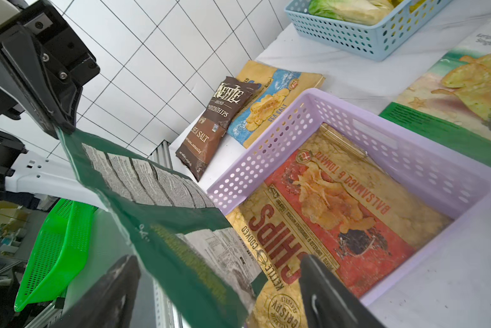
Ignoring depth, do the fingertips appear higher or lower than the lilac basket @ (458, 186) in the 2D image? Lower
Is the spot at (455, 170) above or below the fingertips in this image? Above
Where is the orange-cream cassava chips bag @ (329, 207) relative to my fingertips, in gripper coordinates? Right: 6.7 in, then down: 5.5 in, then forward: 7.7 in
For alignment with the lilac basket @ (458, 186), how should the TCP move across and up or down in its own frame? Right: 10.2 in, then down: 2.1 in
